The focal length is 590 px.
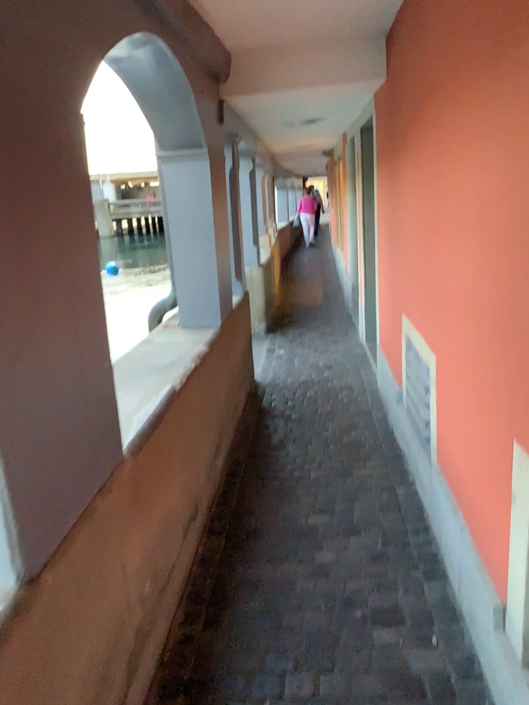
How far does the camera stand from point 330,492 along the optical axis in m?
2.80

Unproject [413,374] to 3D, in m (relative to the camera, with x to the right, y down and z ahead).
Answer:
(0.72, 0.14, 2.81)

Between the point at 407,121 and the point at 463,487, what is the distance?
164cm

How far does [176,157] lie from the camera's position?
3076 millimetres

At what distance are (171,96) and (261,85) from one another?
0.92 meters

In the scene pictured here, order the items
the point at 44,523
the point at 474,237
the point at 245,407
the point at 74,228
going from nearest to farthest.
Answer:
the point at 44,523
the point at 74,228
the point at 474,237
the point at 245,407

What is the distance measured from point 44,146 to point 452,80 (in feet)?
4.11

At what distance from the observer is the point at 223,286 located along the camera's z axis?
3791mm

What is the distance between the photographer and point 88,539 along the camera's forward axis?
1.37 metres

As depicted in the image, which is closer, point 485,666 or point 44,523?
point 44,523

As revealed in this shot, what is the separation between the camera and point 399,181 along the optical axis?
291cm

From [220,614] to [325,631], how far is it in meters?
0.37

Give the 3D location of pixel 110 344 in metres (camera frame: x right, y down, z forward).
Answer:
(-0.73, 0.00, 2.81)

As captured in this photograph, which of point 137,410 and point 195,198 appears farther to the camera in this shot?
point 195,198

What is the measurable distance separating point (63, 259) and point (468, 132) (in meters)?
1.16

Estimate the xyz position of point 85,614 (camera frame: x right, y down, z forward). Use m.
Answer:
(-0.40, 0.61, 1.33)

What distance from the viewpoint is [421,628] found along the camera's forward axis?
1898 mm

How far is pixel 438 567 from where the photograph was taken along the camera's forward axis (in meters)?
2.18

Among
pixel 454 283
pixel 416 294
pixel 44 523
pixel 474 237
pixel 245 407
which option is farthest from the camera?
pixel 245 407

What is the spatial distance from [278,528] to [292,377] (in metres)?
2.09

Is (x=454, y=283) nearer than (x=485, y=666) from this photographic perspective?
No

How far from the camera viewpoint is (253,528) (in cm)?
256

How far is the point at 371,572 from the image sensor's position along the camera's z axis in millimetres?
2189
